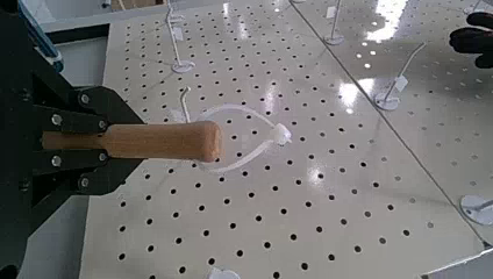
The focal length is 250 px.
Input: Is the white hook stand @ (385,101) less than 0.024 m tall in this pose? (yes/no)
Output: No.
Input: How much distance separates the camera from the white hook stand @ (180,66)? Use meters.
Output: 0.432 m.
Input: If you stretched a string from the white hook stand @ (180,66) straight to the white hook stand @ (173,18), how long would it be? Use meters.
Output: 0.178 m.
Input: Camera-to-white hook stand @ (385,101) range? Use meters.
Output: 0.371 m.
